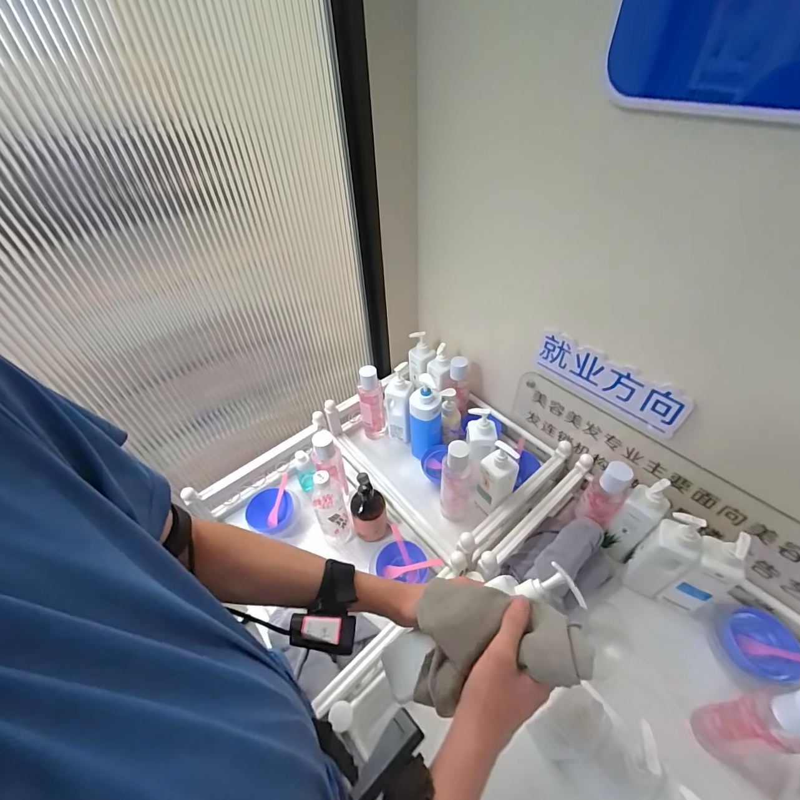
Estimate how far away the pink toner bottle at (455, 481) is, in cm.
77.3
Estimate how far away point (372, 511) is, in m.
0.72
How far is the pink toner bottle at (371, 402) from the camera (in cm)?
95.5
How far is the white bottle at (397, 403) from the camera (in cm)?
93.5
